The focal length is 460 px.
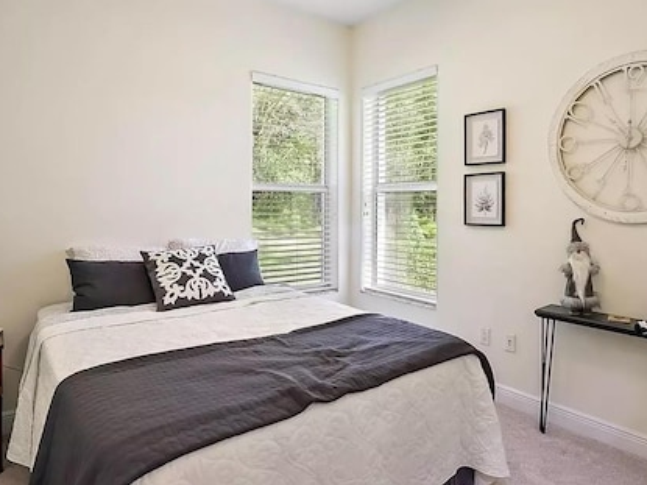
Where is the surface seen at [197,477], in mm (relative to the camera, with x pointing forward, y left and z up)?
(1223, 319, -599)

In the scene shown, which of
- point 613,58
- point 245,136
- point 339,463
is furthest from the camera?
point 245,136

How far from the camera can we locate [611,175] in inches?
90.6

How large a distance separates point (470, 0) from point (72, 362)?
305 centimetres

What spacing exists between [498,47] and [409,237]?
152 cm

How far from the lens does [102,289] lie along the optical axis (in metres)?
2.56

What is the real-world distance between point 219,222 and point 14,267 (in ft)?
4.04

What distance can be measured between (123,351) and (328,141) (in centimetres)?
260

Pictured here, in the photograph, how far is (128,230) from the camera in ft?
9.89

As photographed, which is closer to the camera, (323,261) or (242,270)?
(242,270)

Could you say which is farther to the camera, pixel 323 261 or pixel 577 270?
pixel 323 261

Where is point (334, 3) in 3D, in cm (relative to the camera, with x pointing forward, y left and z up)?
(348, -9, 187)

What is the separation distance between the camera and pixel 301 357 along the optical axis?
1.80m

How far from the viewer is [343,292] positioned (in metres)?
4.11

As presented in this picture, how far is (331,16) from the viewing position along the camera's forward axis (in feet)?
12.2

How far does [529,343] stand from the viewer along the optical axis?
276 cm

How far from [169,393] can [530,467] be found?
1.77 metres

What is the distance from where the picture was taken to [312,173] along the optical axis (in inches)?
154

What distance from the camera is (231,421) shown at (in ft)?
4.39

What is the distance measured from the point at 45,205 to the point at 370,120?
2439mm

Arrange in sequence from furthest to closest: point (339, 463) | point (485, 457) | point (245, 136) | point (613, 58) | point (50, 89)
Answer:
1. point (245, 136)
2. point (50, 89)
3. point (613, 58)
4. point (485, 457)
5. point (339, 463)

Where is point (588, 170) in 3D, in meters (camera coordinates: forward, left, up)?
(2.40, -1.46, 0.40)

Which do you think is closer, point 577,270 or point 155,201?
point 577,270
